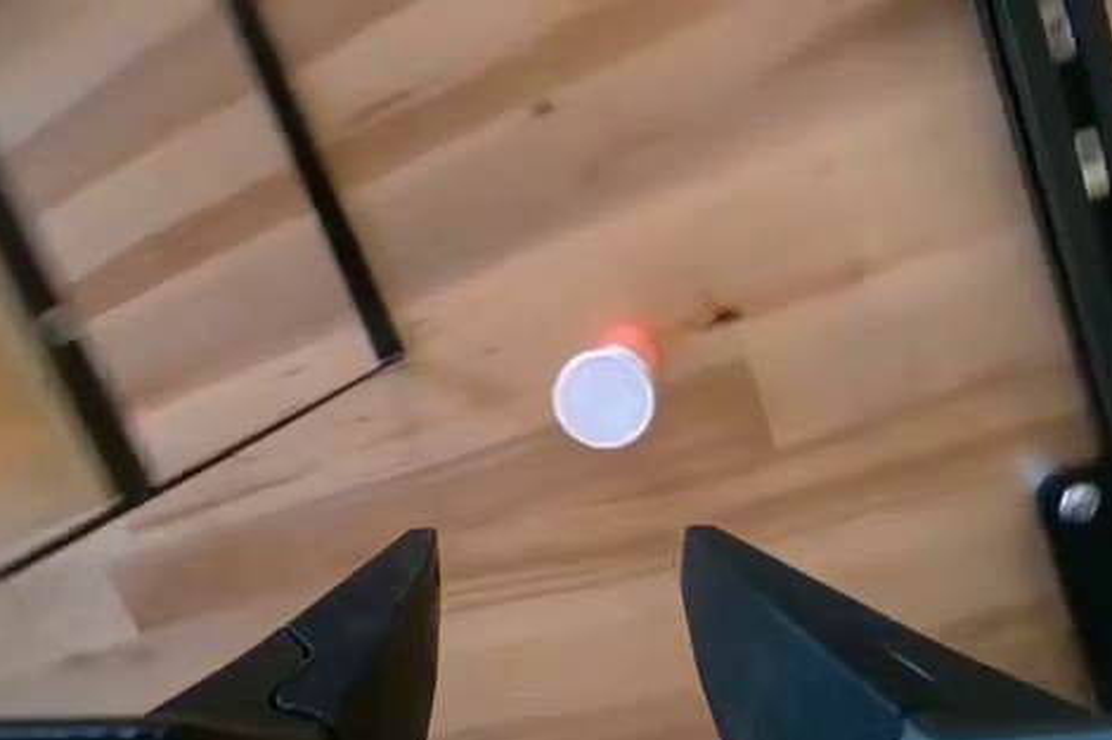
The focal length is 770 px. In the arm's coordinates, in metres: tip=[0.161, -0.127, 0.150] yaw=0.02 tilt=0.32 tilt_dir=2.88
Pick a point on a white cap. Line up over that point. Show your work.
White cap: pixel (604, 396)
Going straight down, the gripper lands at: (658, 398)
Error right in the picture ≈ -0.014 m
Error up in the picture ≈ 0.000 m
Picture right, in the arm's axes = (cos(yaw), sin(yaw)) = (cos(0.02), sin(0.02)) = (1.000, 0.020)
Picture up, in the arm's axes = (-sin(yaw), cos(yaw)) = (-0.020, 1.000)
Move = error right × picture right + error up × picture up = -0.014 × (1.000, 0.020) + 0.000 × (-0.020, 1.000) = (-0.014, 0.000) m
Goal = tip + move = (0.161, -0.127) + (-0.014, 0.000) = (0.147, -0.127) m
Distance to move = √((-0.014)² + 0.000²) = 0.014 m
Already lined up (within 0.02 m)? 0.014 < 0.02, so yes
